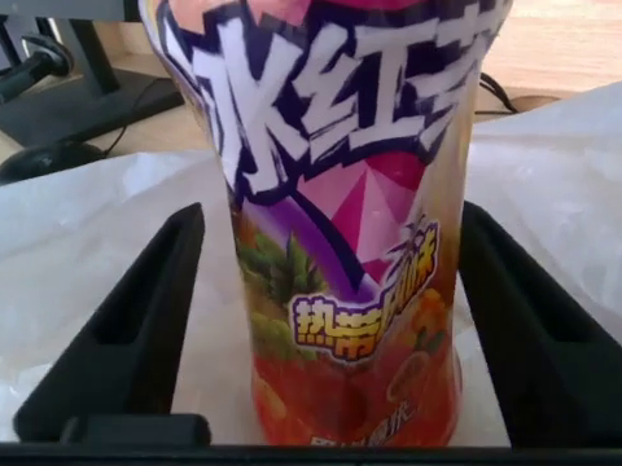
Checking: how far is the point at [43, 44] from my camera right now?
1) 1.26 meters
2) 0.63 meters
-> 2
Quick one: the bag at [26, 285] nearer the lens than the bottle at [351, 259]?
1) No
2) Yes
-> 1
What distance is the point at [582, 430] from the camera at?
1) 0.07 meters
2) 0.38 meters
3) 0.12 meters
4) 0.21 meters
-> 1
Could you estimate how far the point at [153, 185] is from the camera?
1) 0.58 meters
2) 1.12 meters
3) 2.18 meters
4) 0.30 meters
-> 4
